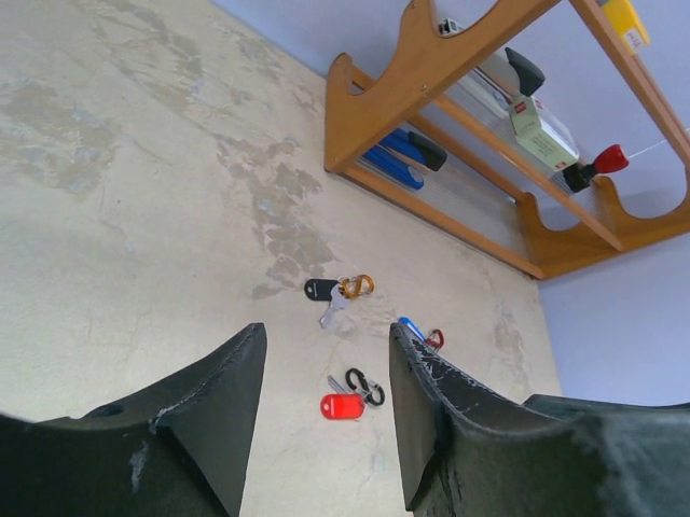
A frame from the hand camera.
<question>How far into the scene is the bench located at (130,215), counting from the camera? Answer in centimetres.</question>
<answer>32.5 centimeters</answer>
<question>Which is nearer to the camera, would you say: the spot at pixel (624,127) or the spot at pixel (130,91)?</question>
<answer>The spot at pixel (130,91)</answer>
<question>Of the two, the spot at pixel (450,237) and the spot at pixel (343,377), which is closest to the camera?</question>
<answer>The spot at pixel (343,377)</answer>
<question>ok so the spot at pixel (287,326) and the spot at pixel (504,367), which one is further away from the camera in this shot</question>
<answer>The spot at pixel (504,367)</answer>
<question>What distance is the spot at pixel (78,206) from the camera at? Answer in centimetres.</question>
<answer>30.2 centimeters</answer>
